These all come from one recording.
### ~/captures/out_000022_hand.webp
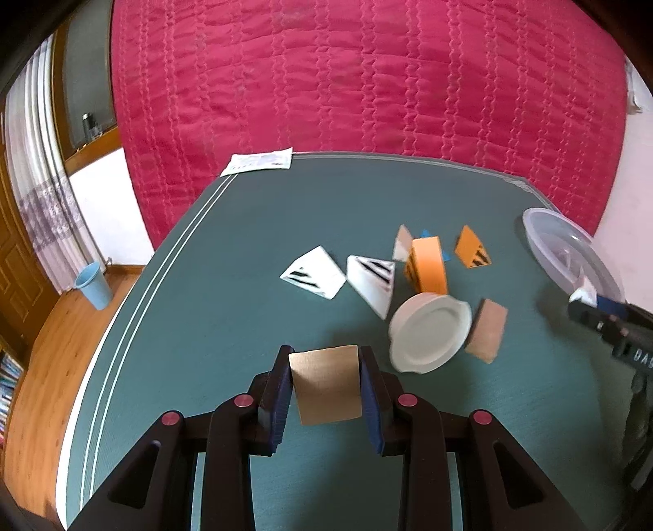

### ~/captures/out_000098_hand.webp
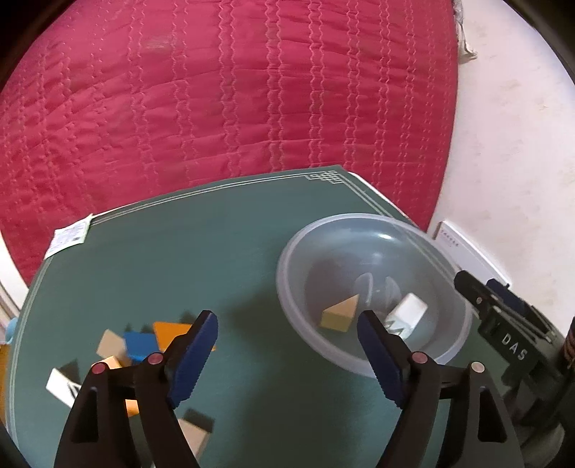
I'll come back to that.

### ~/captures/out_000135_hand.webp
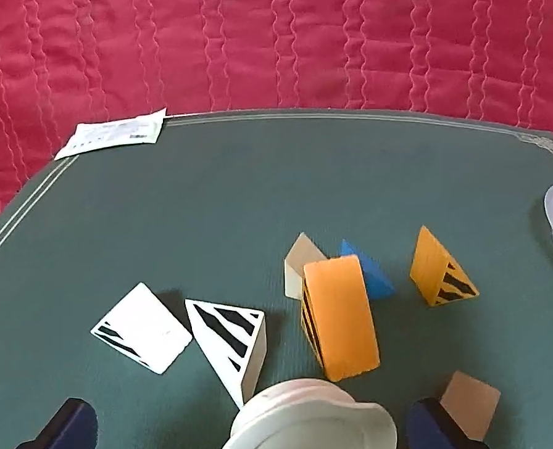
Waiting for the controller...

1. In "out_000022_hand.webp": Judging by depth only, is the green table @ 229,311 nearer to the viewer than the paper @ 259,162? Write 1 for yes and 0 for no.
1
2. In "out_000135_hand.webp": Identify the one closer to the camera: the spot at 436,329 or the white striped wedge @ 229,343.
white striped wedge @ 229,343
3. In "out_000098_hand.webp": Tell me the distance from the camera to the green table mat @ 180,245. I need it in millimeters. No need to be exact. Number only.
300
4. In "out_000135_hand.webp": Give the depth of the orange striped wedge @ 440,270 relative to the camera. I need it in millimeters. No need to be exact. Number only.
201
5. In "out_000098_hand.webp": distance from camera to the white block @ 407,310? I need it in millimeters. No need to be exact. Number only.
187
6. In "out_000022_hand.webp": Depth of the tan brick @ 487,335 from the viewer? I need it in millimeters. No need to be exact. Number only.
178
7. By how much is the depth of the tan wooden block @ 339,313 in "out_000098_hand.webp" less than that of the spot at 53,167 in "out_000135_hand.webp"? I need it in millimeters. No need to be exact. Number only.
240
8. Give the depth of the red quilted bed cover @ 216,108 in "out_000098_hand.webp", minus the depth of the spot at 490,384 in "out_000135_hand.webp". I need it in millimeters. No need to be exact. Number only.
210
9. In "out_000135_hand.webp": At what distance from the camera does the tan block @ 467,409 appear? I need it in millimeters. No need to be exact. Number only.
142
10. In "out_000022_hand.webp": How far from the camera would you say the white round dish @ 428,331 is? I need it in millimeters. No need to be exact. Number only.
159
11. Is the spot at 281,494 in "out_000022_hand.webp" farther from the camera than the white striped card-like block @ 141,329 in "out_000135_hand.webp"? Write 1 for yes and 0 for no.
0
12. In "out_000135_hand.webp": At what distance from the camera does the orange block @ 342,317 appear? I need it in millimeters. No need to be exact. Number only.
179
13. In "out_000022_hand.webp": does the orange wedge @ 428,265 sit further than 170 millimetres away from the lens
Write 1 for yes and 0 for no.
1
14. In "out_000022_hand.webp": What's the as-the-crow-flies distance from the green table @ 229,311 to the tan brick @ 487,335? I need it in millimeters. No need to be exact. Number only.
229
